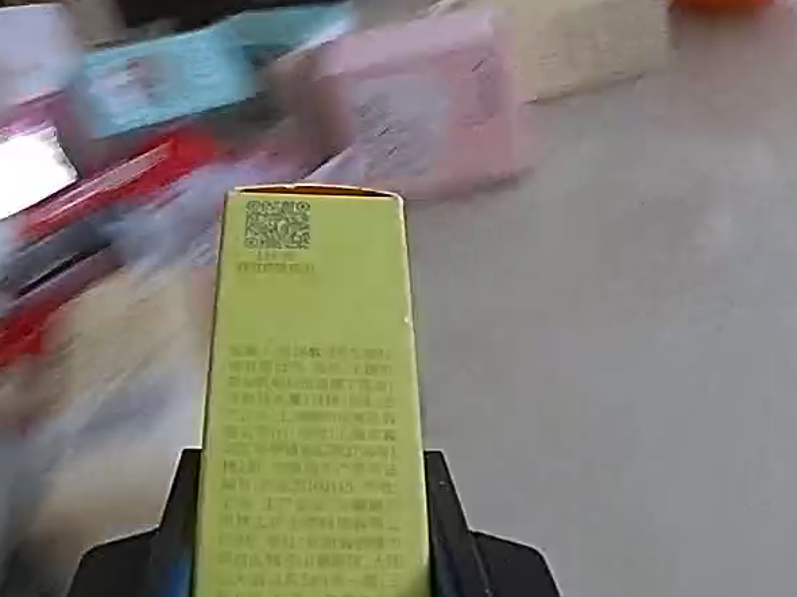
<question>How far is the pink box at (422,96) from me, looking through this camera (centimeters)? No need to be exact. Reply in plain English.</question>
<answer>The pink box at (422,96) is at a depth of 33 cm.</answer>
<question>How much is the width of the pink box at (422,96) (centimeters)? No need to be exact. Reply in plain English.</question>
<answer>Measured across, the pink box at (422,96) comes to 8 cm.</answer>
